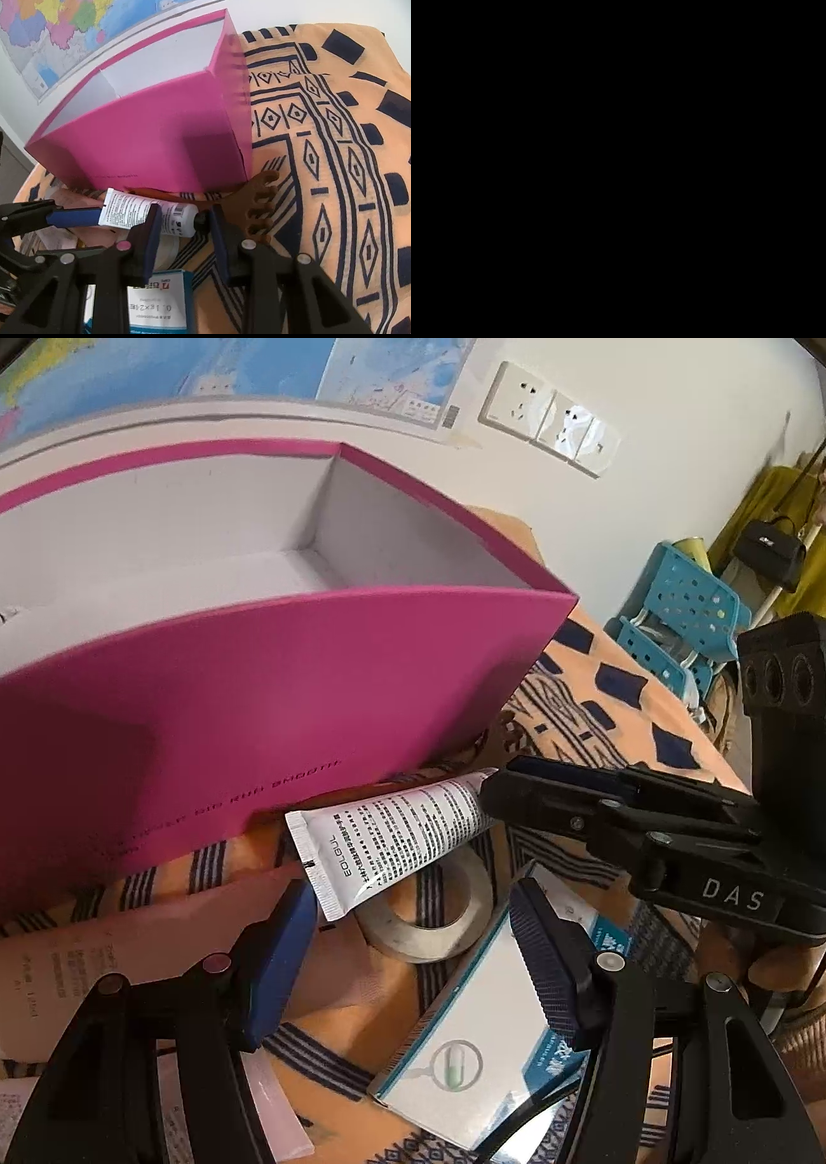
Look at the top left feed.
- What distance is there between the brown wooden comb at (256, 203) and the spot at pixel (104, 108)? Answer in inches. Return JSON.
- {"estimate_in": 4.8}
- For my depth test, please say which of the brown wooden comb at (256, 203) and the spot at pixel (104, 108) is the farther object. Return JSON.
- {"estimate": "brown wooden comb at (256, 203)"}
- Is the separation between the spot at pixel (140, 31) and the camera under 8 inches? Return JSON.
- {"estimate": false}
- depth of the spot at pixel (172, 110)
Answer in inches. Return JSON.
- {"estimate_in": 3.8}
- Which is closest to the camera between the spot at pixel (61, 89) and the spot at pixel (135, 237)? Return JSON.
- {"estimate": "spot at pixel (135, 237)"}
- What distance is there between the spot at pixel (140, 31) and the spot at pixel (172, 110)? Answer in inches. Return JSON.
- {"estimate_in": 13.4}
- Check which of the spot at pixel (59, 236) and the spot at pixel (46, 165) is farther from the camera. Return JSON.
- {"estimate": "spot at pixel (46, 165)"}
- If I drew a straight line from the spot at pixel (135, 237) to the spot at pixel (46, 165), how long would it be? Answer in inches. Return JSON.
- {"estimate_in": 9.0}
